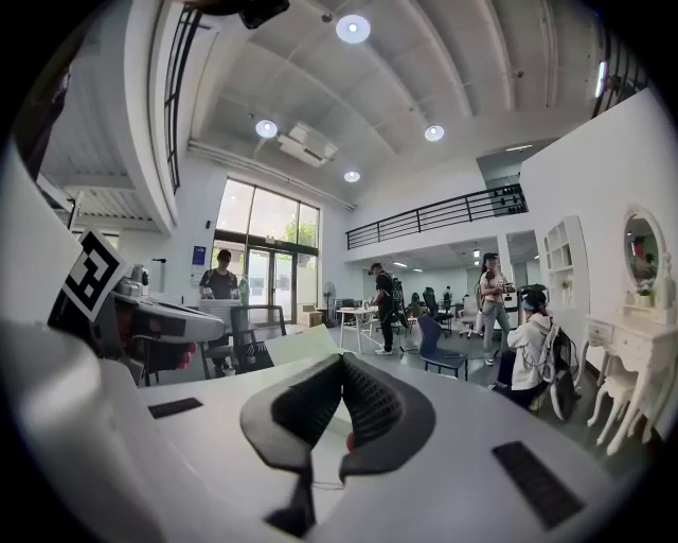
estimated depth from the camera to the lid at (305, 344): 68.1cm.
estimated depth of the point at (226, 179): 452.7cm.
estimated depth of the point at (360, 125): 460.2cm.
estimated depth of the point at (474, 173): 424.3cm.
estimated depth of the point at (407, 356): 282.8cm.
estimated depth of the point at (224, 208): 467.8cm.
